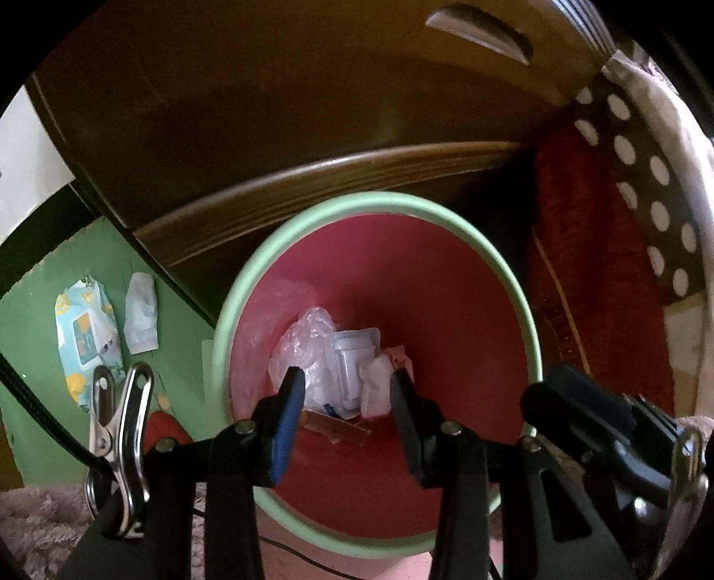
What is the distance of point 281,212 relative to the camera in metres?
0.165

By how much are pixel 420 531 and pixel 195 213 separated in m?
0.237

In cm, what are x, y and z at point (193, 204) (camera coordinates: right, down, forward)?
(-7.7, -5.1, 11.6)

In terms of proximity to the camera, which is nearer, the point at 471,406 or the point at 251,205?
the point at 251,205

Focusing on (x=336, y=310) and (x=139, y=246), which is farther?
(x=336, y=310)

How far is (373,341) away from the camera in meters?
0.376

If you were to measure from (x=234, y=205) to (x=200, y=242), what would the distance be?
1.33 inches

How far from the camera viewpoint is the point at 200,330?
1.195ft

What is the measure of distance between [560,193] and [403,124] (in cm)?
24.0

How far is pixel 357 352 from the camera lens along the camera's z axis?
1.193ft

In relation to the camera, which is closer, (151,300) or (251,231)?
(251,231)

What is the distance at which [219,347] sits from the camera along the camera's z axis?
0.139 m

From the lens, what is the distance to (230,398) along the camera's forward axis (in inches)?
5.49

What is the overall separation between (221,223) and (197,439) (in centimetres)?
33.5

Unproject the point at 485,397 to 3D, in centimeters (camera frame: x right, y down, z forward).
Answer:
(13.4, 8.9, 22.6)

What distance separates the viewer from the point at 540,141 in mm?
217

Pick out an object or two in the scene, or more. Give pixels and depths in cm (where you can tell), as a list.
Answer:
- bin (446,214): 18.7 cm
- green mat (31,312)
- printed wrapper (87,338)

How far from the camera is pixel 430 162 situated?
189 mm
